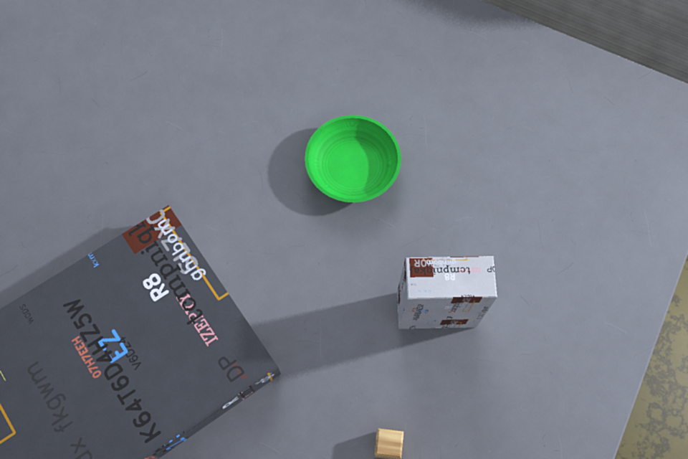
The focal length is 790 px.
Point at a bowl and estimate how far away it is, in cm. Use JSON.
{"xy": [352, 158], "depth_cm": 72.0}
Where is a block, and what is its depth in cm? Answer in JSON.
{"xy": [388, 444], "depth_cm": 61.7}
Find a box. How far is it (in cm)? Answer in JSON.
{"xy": [445, 292], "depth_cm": 58.2}
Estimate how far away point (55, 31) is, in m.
0.770
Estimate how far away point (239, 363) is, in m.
0.629
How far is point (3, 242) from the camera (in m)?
0.695
